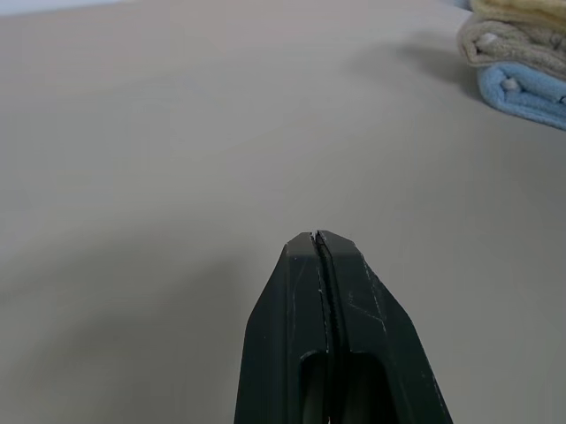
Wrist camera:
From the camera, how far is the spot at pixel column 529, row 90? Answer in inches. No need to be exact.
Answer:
The spot at pixel column 529, row 90 sits about 12 inches away.
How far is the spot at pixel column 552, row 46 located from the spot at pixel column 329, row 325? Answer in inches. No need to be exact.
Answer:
About 14 inches.
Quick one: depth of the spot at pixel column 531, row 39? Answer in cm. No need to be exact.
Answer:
The camera is 30 centimetres from the spot at pixel column 531, row 39.
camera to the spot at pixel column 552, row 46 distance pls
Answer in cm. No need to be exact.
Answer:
Depth: 29 centimetres.
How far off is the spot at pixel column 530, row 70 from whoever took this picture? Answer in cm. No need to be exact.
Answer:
It's roughly 30 centimetres from the lens.
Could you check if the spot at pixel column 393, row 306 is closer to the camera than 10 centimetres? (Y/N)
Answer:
Y
